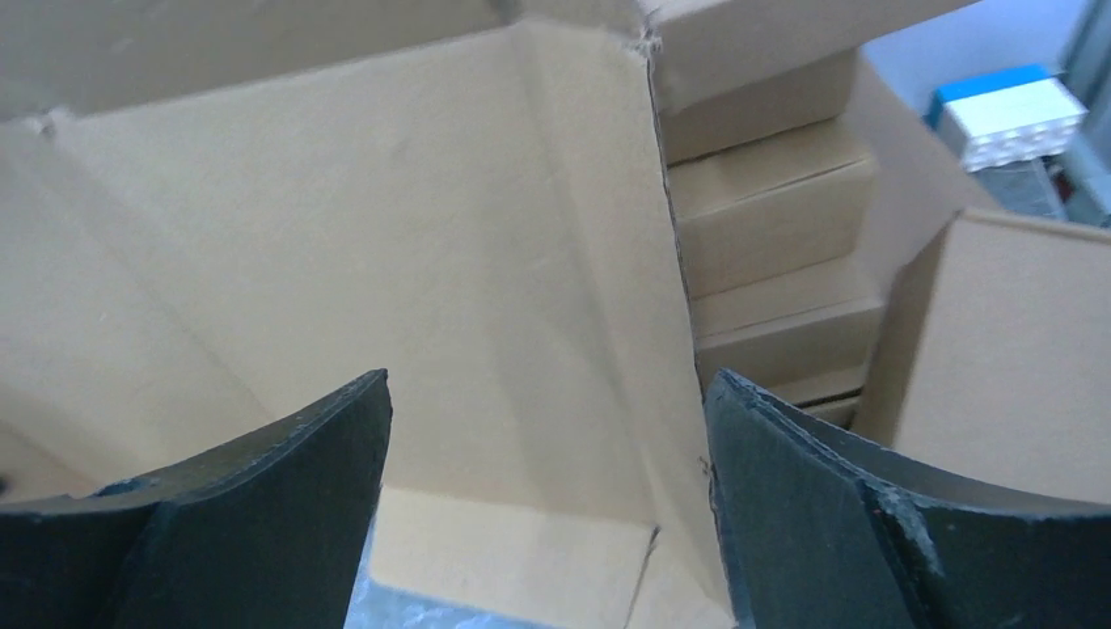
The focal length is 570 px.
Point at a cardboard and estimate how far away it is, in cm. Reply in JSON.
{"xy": [985, 392], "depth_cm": 19.8}
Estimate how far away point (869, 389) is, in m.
0.250
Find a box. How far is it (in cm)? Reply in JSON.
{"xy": [769, 199], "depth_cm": 21.1}
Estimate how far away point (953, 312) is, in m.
0.215
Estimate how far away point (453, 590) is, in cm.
32.2
